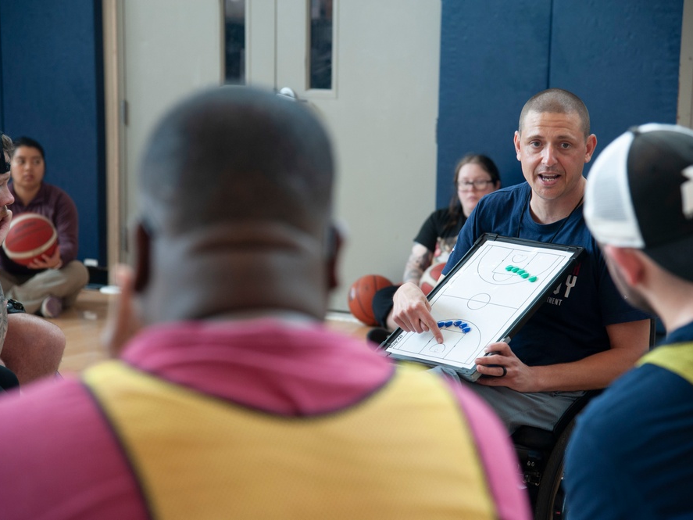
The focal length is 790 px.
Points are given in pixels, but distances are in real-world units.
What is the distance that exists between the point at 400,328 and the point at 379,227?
2975mm

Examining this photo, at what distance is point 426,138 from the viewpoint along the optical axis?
16.8ft

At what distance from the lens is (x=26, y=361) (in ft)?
7.97

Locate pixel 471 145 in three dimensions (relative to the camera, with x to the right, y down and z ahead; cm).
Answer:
(78, -72, 492)

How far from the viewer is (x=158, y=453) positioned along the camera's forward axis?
2.11 feet

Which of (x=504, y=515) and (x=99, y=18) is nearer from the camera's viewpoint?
(x=504, y=515)

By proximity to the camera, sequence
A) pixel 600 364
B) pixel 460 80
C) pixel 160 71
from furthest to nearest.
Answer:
pixel 160 71
pixel 460 80
pixel 600 364

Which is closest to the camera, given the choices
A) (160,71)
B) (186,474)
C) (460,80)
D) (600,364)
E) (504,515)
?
(186,474)

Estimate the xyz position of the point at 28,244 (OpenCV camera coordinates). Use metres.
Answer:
(-2.08, -0.10, 5.15)

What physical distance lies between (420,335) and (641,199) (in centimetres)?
128

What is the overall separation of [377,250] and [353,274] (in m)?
0.25

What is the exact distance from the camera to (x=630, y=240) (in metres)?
1.11

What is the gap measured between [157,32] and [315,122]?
5.35m

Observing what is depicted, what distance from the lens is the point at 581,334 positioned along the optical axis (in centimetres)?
222

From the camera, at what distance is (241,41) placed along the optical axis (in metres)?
5.53

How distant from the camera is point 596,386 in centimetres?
217

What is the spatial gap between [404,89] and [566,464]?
425cm

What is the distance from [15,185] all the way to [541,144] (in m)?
4.10

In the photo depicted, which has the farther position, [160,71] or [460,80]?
[160,71]

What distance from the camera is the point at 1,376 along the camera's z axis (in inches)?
86.9

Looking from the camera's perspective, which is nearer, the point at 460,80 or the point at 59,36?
the point at 460,80

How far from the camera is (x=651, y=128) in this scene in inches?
45.3

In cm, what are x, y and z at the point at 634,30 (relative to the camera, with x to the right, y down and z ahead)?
(163, -129, 442)
